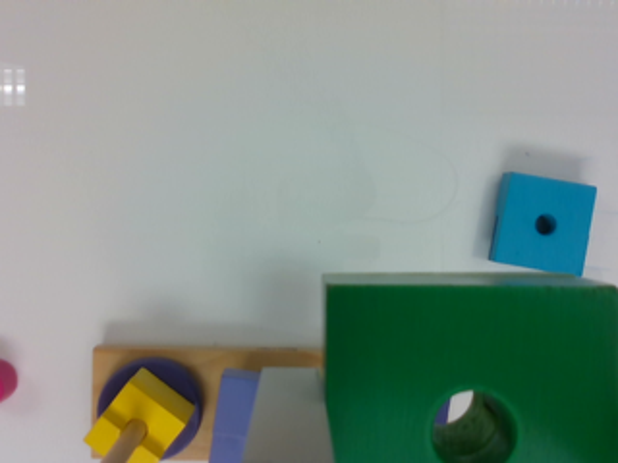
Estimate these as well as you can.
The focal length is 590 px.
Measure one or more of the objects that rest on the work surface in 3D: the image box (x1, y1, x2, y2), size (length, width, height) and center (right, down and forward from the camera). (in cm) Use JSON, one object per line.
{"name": "blue square block", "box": [489, 172, 597, 276], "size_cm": [7.1, 7.0, 2.5], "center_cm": [17.9, -0.6, 46.8]}

